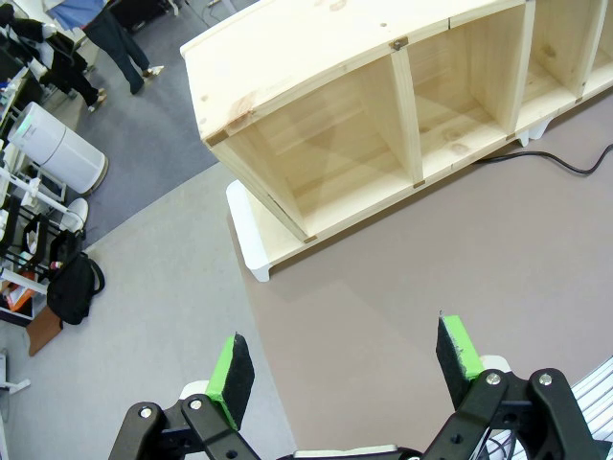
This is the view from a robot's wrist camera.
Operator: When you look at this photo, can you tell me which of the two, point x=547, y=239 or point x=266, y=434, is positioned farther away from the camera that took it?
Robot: point x=266, y=434
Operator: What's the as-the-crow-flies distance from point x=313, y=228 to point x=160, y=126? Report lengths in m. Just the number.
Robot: 2.17
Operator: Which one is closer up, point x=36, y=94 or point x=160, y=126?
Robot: point x=160, y=126
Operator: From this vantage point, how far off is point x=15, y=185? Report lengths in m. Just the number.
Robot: 1.82
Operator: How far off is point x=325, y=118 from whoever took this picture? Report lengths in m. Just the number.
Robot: 0.59
